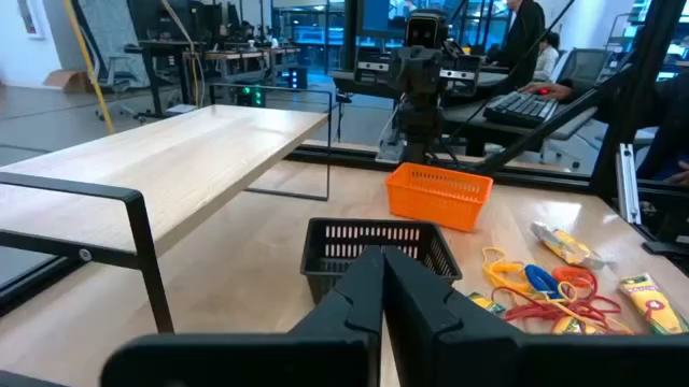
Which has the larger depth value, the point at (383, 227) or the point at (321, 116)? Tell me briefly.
The point at (321, 116) is farther.
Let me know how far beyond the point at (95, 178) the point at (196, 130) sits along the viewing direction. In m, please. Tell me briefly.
0.149m more distance.
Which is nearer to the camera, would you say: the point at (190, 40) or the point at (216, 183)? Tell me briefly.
The point at (216, 183) is in front.
